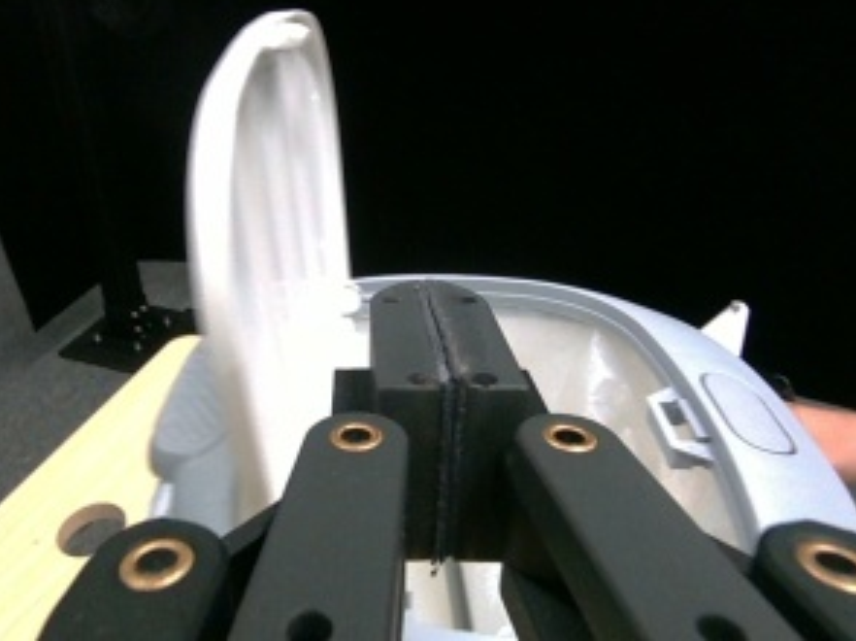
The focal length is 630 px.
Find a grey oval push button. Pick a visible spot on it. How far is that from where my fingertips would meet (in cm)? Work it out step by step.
Where the fingertips would meet: pixel (420, 333), depth ~ 11.4 cm
Grey oval push button: pixel (746, 415), depth ~ 21.6 cm
Ahead = object depth - fingertip depth = 21.6 - 11.4 = 10.2 cm
Right of the fingertips ~ 12.1 cm
Down from the fingertips ~ 3.5 cm
Total distance = sqrt(ahead**2 + right**2 + down**2) = sqrt(10.2**2 + 12.1**2 + 3.5**2) = 16.2 cm
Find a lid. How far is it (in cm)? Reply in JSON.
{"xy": [295, 266], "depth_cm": 19.5}
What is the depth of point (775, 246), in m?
1.240
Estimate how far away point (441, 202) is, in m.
1.458
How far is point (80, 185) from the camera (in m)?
1.554
